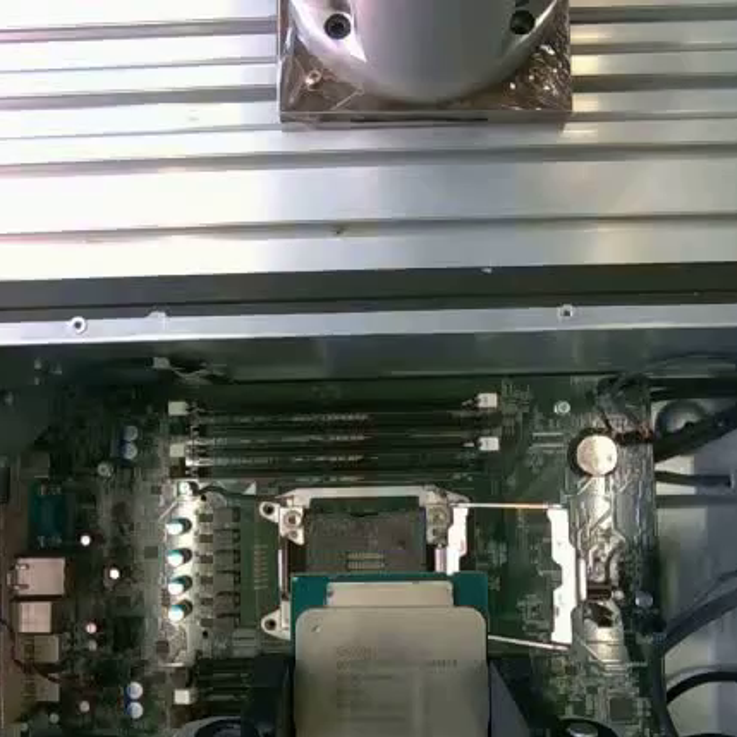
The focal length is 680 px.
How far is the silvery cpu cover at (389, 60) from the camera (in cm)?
36.2
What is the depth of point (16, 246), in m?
0.37
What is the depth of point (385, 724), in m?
0.15
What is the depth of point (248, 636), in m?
0.33
